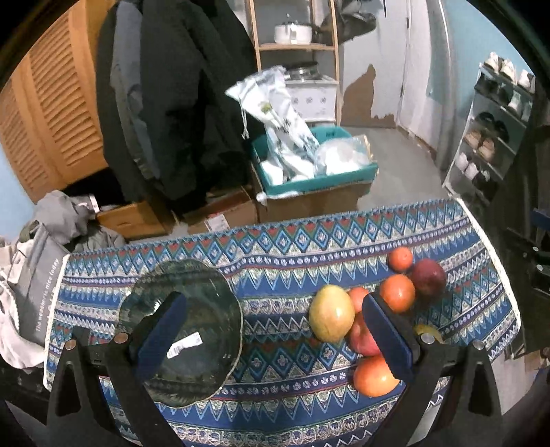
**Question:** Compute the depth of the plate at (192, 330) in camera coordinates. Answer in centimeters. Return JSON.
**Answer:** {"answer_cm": 30.8}

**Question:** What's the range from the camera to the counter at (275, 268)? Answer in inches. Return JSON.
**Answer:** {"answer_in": 14.0}

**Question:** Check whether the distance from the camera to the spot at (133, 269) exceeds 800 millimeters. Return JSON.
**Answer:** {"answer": false}

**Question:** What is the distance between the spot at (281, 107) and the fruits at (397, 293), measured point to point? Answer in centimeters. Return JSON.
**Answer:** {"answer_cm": 58.4}

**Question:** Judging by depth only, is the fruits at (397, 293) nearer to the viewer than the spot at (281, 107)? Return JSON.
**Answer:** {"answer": true}

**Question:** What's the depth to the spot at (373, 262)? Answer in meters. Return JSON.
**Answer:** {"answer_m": 0.368}

